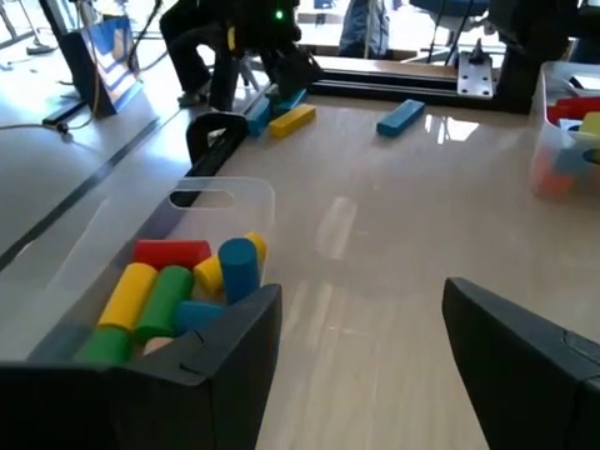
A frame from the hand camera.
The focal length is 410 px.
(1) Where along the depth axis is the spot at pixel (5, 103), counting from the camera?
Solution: roughly 282 centimetres
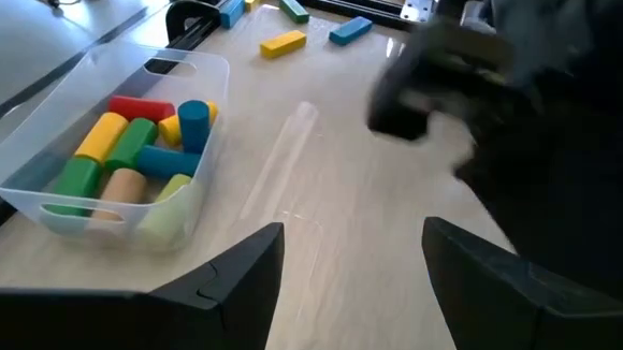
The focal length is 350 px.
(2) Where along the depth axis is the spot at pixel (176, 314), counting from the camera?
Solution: roughly 4 centimetres
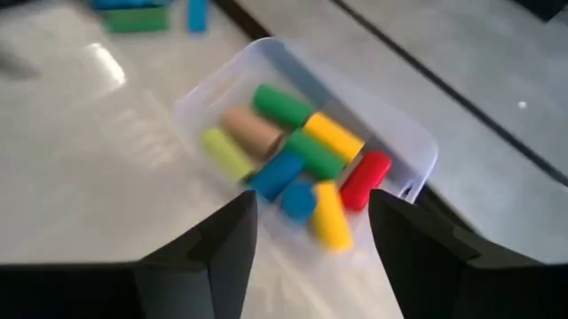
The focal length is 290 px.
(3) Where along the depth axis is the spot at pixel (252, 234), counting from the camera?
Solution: roughly 9 centimetres
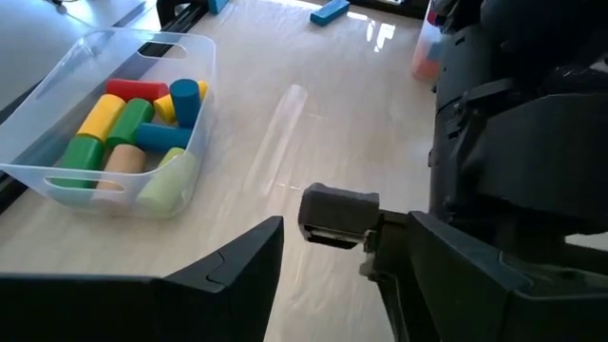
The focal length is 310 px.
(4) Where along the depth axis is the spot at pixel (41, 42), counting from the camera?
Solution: roughly 185 centimetres
